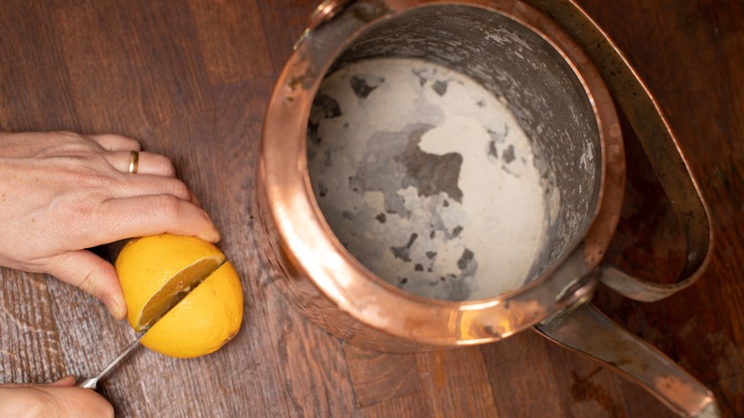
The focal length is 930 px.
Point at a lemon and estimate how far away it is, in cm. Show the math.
Pixel: (182, 291)
Opposite edges: (127, 242), (227, 341)
Size in pixels = √((227 − 127)² + (341 − 242)²) = 141 px
Physical size ≈ 7.8 cm
Depth = focal length × physical size ÷ size in pixels = 930 × 7.8 ÷ 141 = 51.4 cm
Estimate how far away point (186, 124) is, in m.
0.575
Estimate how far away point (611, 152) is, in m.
0.462
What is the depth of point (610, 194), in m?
0.458
